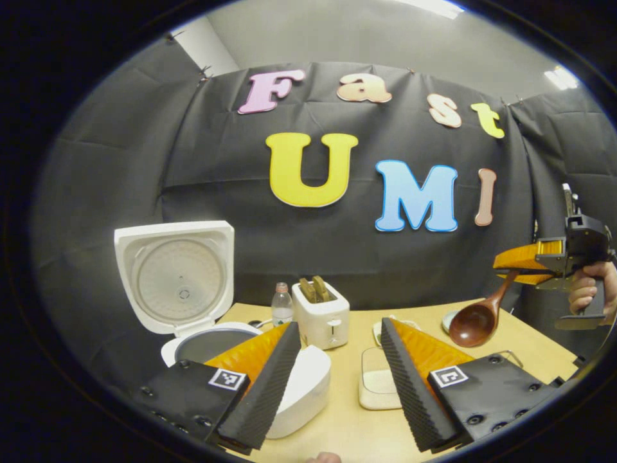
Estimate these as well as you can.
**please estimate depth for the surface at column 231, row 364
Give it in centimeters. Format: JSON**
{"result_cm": 8.3}

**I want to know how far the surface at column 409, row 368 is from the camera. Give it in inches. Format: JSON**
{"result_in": 2.7}

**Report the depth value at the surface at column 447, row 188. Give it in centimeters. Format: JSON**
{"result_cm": 70.2}

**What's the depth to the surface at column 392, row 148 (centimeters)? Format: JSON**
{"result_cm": 72.3}

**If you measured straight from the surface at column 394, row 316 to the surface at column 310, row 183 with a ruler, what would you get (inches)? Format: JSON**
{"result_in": 27.2}

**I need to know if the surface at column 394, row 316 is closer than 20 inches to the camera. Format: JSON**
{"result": false}

